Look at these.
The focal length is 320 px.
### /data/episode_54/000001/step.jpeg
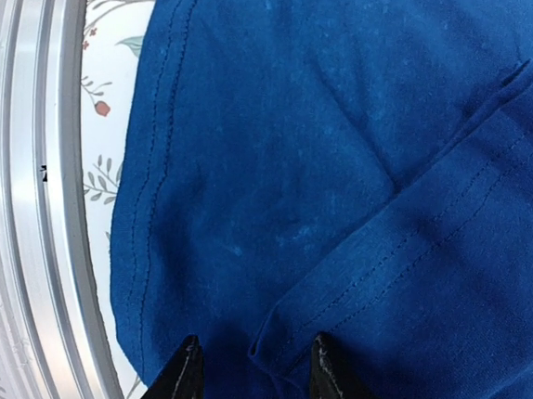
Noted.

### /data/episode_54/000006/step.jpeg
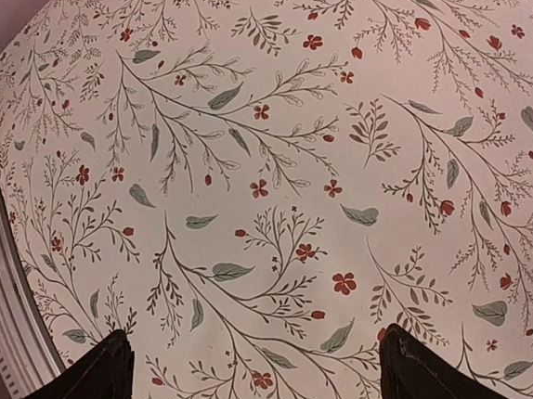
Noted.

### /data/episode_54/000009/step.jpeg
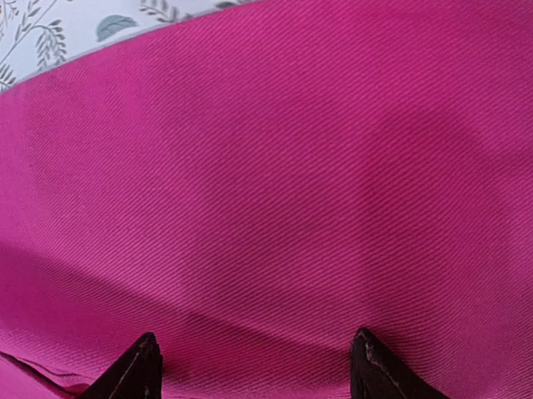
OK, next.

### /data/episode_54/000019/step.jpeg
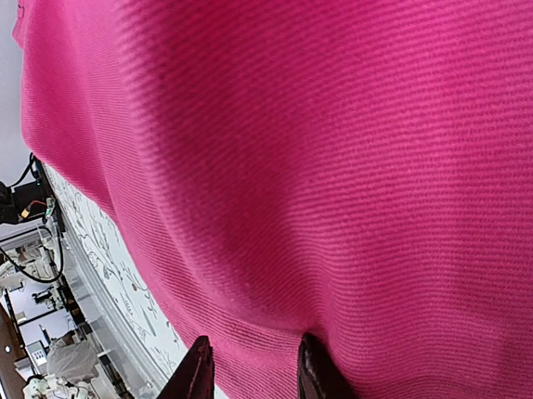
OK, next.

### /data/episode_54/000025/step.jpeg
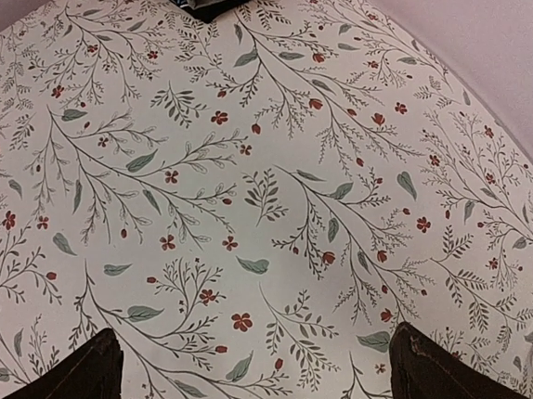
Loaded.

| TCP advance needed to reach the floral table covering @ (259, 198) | 0.194 m. |
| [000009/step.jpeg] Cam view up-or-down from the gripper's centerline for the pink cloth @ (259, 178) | Up. |
